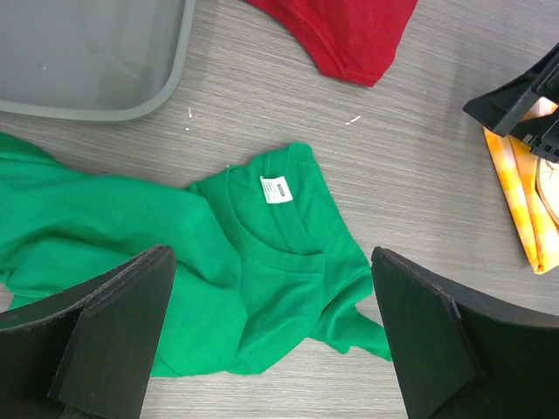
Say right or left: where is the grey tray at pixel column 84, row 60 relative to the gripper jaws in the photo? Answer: Left
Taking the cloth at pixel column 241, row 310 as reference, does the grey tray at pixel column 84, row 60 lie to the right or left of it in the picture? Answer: Left
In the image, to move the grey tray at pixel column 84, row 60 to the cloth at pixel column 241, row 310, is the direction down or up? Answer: Down
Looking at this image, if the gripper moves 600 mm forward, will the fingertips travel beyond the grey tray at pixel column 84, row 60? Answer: Yes
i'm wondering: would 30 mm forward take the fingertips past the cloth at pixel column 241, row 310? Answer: No
